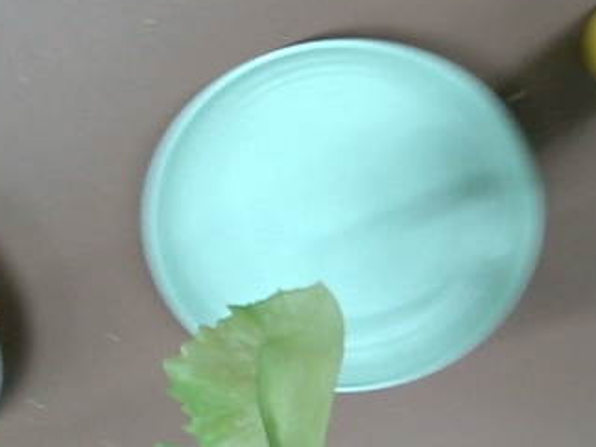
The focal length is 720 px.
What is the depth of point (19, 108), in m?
0.360
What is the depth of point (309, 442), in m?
0.158
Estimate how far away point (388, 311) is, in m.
0.409
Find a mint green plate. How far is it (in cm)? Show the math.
Location: (362, 167)
Opposite edges: (166, 134), (528, 277)
Apparent span = sqrt((528 - 166)^2 + (277 - 134)^2) = 389 px
Physical span: about 20.0 cm
Distance from the camera = focal length * physical span / apparent span = 720 * 20.0 / 389 = 37.0 cm
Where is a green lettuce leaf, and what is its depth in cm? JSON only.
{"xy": [281, 407], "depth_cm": 16.1}
